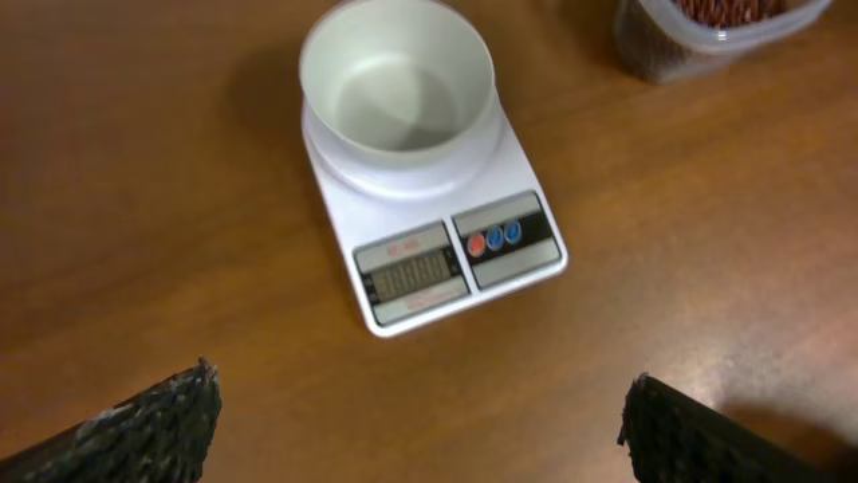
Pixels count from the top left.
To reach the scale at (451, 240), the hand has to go right.
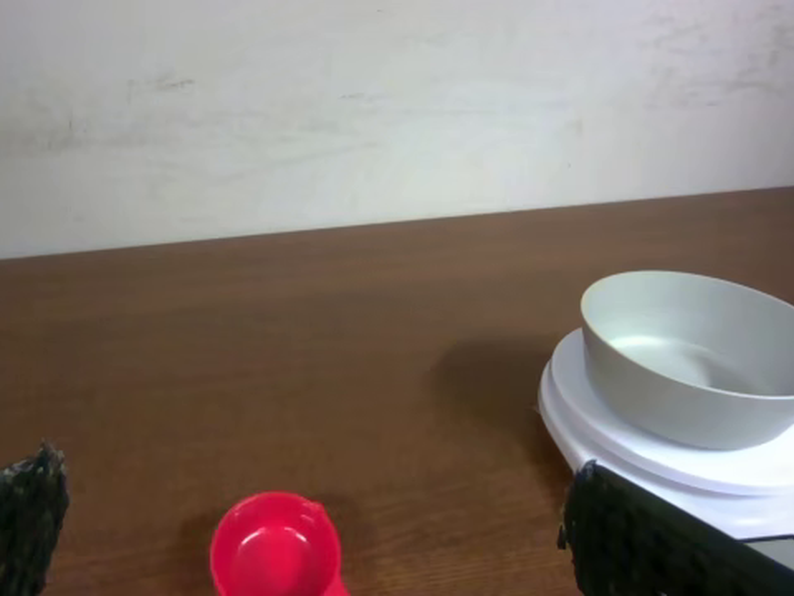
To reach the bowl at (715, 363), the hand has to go right.
